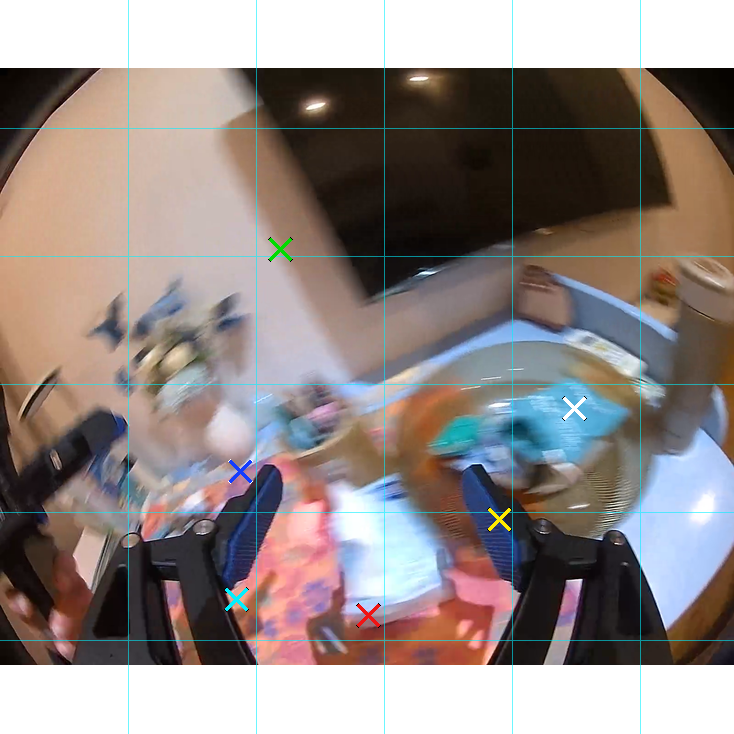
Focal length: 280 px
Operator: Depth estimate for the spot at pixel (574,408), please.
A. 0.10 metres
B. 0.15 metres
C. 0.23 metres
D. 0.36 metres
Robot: C
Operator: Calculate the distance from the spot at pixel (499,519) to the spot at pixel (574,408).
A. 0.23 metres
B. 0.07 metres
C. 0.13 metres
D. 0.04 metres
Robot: A
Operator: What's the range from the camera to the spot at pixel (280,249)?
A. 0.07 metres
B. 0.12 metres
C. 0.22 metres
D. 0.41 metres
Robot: D
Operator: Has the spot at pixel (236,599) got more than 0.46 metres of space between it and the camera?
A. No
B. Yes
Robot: A
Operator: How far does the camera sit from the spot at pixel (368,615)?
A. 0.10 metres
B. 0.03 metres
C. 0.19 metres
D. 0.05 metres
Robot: C
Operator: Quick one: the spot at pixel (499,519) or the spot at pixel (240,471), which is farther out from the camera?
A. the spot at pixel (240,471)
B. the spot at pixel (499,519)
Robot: A
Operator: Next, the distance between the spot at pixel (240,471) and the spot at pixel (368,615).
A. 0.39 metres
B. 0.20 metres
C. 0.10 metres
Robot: A
